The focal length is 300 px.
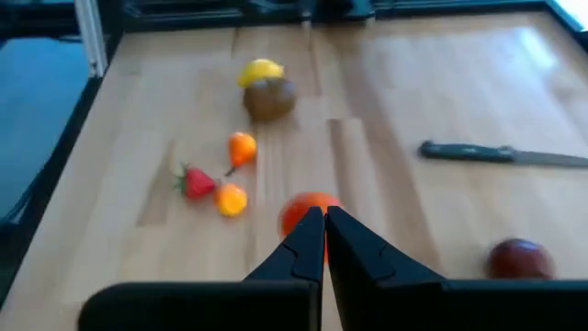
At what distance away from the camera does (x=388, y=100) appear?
40.3cm

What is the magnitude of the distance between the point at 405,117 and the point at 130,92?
382 mm

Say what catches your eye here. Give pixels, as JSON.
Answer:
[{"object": "orange-red fruit", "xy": [293, 214]}]

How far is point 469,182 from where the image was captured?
332mm

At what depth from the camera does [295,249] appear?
7.0 centimetres

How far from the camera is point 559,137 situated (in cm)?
36.6

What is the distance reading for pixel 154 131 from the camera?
1.237 feet

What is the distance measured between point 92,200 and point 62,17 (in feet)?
1.248

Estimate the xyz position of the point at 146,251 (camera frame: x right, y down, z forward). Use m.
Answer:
(-0.152, 0.085, 0.292)

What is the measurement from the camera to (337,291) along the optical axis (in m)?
0.085

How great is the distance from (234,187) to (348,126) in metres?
0.166

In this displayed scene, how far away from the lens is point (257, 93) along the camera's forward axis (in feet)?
1.162

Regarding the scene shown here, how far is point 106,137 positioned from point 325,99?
0.287 meters

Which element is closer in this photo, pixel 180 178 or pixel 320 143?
pixel 180 178

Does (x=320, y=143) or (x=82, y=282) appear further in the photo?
(x=320, y=143)

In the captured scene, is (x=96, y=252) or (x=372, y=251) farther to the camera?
(x=96, y=252)

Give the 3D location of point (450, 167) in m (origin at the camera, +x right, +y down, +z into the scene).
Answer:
(0.175, 0.002, 0.343)

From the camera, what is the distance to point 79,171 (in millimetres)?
343
